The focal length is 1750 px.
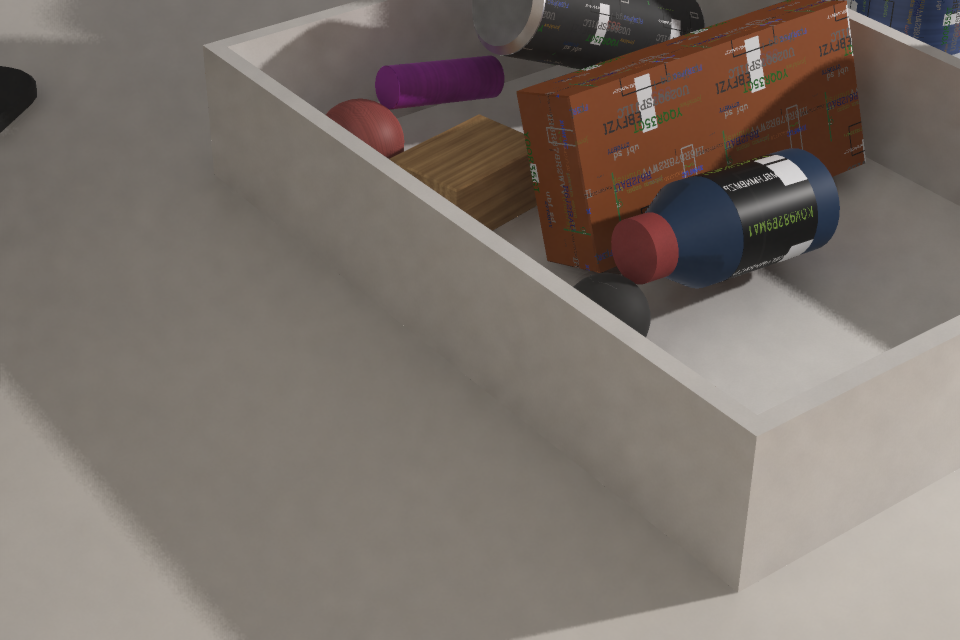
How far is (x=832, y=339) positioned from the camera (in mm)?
800

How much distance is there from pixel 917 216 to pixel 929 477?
215mm

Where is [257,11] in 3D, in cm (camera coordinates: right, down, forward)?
(-14.0, -19.4, 110.2)

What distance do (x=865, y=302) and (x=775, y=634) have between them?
0.230 meters

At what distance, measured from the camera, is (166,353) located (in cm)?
79.2

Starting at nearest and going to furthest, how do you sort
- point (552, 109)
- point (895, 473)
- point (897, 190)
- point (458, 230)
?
point (895, 473) → point (458, 230) → point (552, 109) → point (897, 190)

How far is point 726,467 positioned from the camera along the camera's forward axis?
0.644 m

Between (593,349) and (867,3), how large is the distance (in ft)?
1.193

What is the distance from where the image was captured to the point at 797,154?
32.24 inches

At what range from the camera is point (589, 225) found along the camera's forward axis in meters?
0.814

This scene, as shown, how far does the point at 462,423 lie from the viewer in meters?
0.751

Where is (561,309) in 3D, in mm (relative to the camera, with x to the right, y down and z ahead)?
(33, -4, 698)

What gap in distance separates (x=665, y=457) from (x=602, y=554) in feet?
0.151

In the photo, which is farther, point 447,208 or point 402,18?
point 402,18

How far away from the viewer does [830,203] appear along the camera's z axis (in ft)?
2.662

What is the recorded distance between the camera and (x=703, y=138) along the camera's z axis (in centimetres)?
84.4

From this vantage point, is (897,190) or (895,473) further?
(897,190)
